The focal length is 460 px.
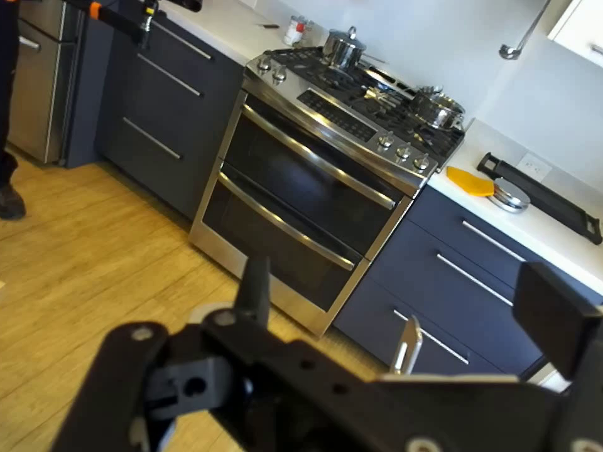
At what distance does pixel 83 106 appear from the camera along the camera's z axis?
2.161 metres

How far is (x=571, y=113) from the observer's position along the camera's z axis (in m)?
1.899

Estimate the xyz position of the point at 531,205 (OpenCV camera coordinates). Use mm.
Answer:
(862, -77, 1720)

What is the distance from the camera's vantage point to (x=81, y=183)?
226.9 centimetres

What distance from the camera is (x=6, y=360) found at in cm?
144.4

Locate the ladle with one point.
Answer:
(409,342)

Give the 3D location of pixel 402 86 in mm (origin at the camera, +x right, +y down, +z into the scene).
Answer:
(464, -643, 2116)

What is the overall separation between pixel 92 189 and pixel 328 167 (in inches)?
49.66

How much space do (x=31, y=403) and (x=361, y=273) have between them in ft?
3.859

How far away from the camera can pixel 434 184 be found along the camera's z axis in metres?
1.567

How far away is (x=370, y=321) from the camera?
6.265 ft

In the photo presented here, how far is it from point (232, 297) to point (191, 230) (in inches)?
15.10

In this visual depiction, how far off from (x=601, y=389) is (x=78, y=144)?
2.514 metres

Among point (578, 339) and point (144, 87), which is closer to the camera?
point (578, 339)

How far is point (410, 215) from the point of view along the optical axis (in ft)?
5.404

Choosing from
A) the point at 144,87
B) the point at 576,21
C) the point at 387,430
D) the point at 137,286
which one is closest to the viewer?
the point at 387,430

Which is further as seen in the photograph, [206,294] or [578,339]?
[206,294]

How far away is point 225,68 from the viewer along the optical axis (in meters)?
1.820
